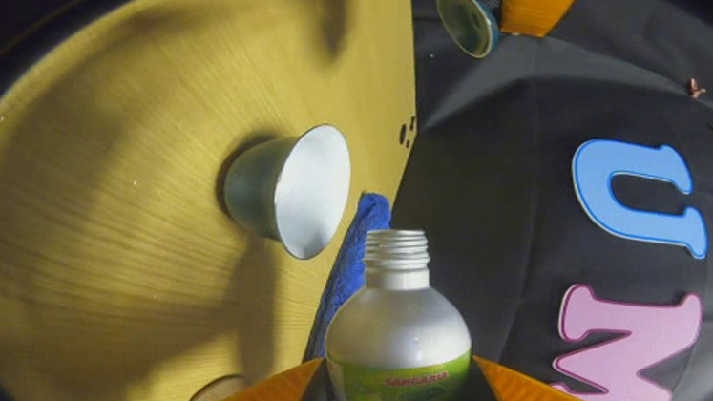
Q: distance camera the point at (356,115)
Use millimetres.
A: Around 299 millimetres.
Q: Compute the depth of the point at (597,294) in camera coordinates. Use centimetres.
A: It's 30.6 centimetres away.
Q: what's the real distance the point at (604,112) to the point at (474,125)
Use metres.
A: Around 0.315 metres, point to point.
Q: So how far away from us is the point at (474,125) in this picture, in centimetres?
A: It's about 59.1 centimetres away.
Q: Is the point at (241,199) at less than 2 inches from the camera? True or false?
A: False
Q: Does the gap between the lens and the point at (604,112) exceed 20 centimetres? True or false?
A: True
